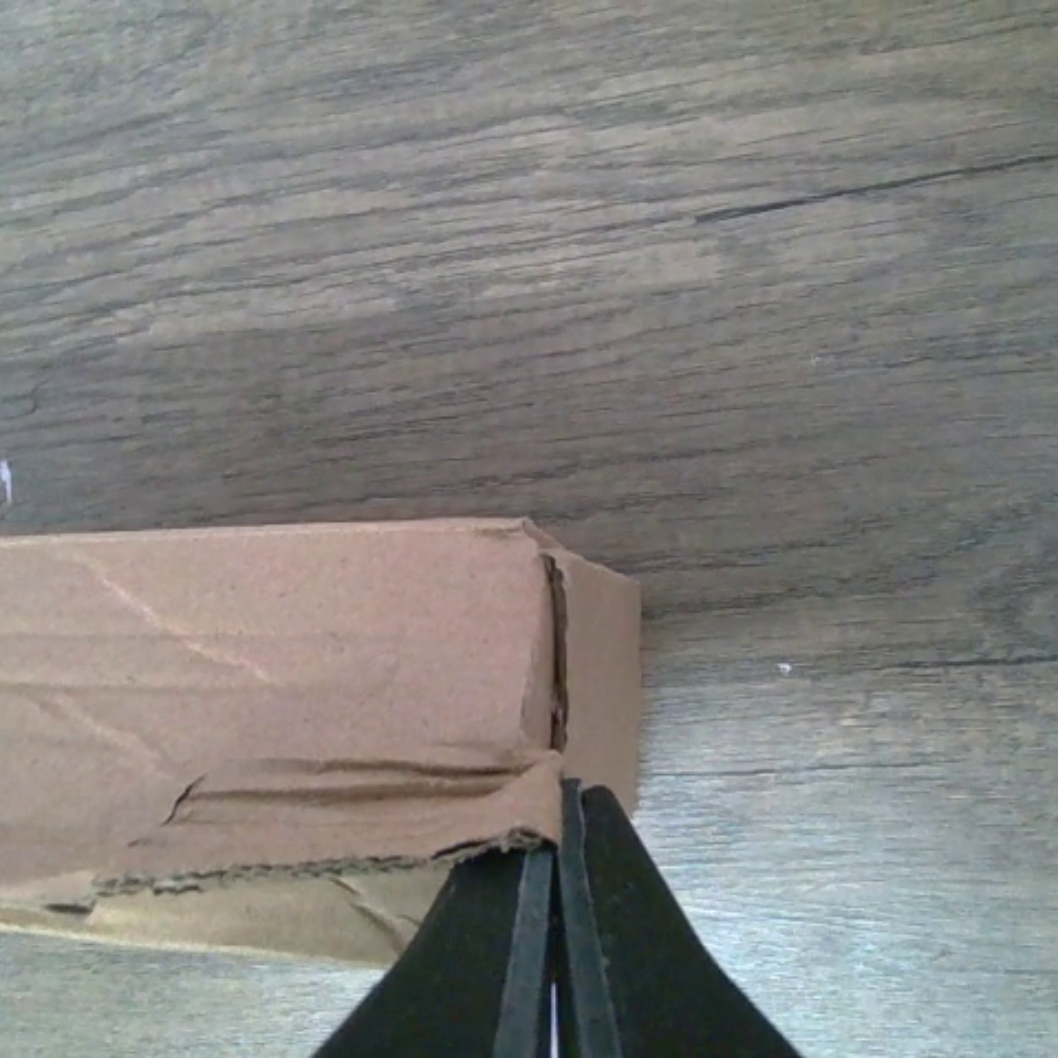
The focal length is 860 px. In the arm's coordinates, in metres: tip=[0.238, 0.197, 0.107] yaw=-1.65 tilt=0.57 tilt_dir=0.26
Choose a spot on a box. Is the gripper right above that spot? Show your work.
Box: at (206, 737)
Where the gripper would land: (643, 728)
Gap right in the picture ≈ -0.033 m
Gap up in the picture ≈ 0.012 m
Picture right, in the arm's axes = (cos(yaw), sin(yaw)) = (cos(-1.65), sin(-1.65)) = (-0.079, -0.997)
Picture up, in the arm's axes = (-sin(yaw), cos(yaw)) = (0.997, -0.079)
Move = gap right × picture right + gap up × picture up = -0.033 × (-0.079, -0.997) + 0.012 × (0.997, -0.079) = (0.015, 0.032) m
New position = tip + move = (0.238, 0.197) + (0.015, 0.032) = (0.253, 0.229) m
Length of the move = √(0.015² + 0.032²) = 0.035 m
Lined up (within 0.02 m)? 0.035 ≥ 0.02, so no
